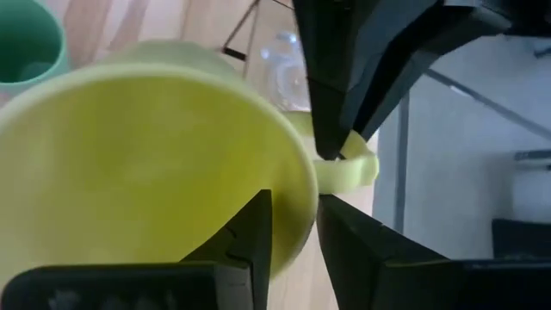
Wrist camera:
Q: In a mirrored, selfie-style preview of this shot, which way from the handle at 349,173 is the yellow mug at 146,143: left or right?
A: right
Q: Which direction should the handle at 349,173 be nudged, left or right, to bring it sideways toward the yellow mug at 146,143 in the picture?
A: left
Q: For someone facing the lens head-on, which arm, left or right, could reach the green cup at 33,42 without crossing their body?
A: right
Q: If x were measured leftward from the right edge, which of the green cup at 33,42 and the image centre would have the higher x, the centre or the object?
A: the object
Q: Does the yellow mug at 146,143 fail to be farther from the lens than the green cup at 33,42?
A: yes
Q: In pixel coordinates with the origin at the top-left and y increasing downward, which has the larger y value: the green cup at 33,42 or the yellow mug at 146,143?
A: the yellow mug
